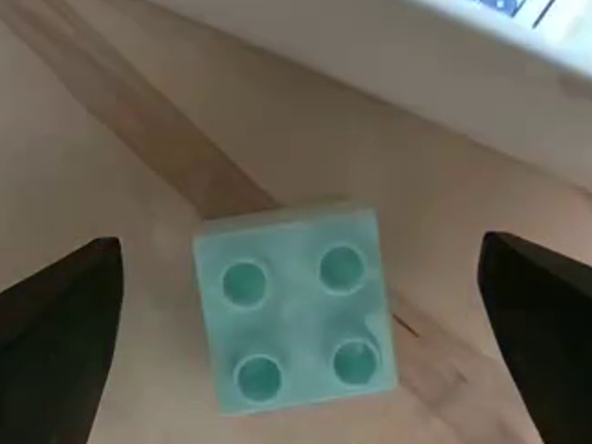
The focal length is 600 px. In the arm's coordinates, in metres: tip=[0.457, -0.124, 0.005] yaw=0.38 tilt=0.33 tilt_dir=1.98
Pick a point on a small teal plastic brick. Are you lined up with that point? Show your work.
Small teal plastic brick: pixel (288, 272)
Going straight down, the gripper lands at: (317, 270)
Gap right in the image: about -0.005 m
Gap up in the image: about 0.001 m
Image right, in the arm's axes = (cos(yaw), sin(yaw)) = (cos(0.38), sin(0.38)) = (0.929, 0.371)
Image up, in the arm's axes = (-sin(yaw), cos(yaw)) = (-0.371, 0.929)
Move = gap right * image right + gap up * image up = -0.005 * (0.929, 0.371) + 0.001 * (-0.371, 0.929) = (-0.005, -0.001) m
Target = tip + move = (0.457, -0.124) + (-0.005, -0.001) = (0.452, -0.125) m
Length of the move = sqrt((-0.005)^2 + (-0.001)^2) = 0.005 m
Lined up (within 0.02 m)? 0.005 < 0.02, so yes
